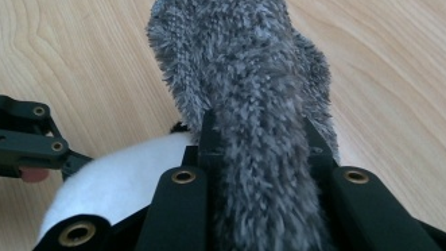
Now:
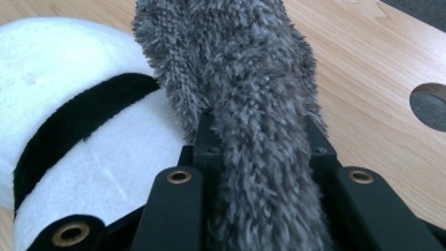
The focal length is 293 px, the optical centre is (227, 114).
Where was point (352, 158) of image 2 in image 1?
out of view
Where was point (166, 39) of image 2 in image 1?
moved
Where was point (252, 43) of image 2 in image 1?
moved
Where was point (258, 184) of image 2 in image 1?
moved
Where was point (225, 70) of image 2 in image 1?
moved
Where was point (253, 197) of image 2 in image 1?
moved
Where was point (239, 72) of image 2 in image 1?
moved
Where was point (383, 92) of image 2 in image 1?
out of view
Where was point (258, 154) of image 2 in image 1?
moved
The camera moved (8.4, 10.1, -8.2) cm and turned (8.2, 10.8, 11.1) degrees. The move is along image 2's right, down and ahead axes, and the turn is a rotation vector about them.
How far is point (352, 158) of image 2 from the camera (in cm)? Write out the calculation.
Same point in image 1: out of view, so can't triangulate
Depth by eye ≈ 23.7 cm
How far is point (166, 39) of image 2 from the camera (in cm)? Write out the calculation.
Same point in image 1: it moved, so can't triangulate
Depth by eye ≈ 11.1 cm
